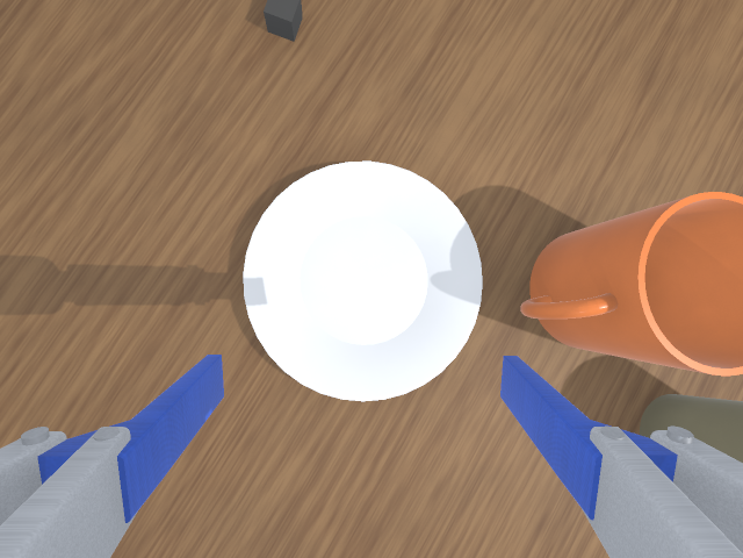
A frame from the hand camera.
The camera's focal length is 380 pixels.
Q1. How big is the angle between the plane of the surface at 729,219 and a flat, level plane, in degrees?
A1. approx. 90 degrees

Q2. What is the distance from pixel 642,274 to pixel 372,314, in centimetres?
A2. approx. 16.3 centimeters

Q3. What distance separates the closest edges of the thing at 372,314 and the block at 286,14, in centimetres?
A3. approx. 10.4 centimeters

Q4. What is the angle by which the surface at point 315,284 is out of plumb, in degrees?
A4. approx. 90 degrees

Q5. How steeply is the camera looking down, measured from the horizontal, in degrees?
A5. approx. 83 degrees

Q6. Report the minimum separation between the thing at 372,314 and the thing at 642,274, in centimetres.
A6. approx. 2.7 centimeters

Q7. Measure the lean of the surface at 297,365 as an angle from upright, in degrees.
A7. approx. 69 degrees

